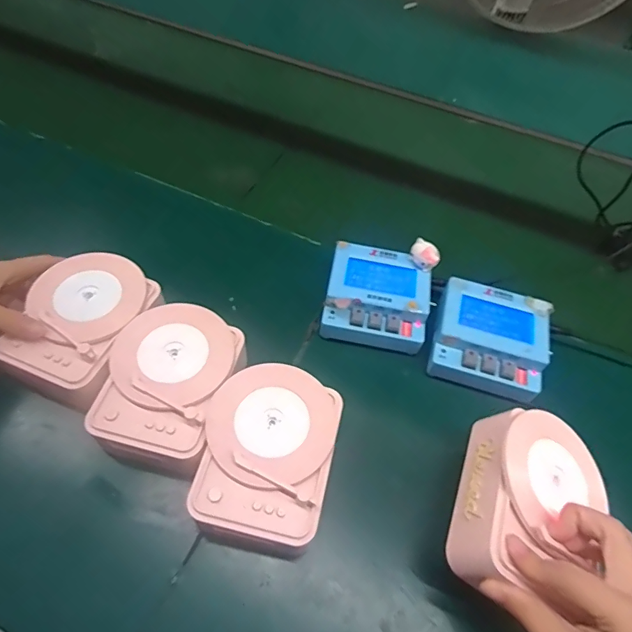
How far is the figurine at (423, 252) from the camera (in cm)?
46.6
